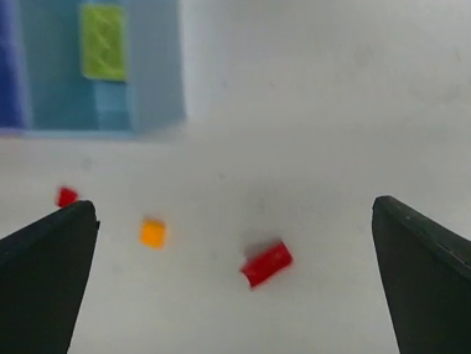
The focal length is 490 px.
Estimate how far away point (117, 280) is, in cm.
38.5
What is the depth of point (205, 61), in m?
0.331
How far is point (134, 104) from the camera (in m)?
0.273
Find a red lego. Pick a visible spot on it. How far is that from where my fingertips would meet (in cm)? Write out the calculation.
Where the fingertips would meet: pixel (233, 209), depth ≈ 14.9 cm
Red lego: pixel (260, 267), depth ≈ 33.5 cm
Forward = object depth − fingertip depth = 33.5 − 14.9 = 18.6 cm
Right of the fingertips ≈ 1.2 cm
Down from the fingertips ≈ 6.4 cm
Distance = √(forward² + right² + down²) = √(18.6² + 1.2² + 6.4²) = 19.7 cm
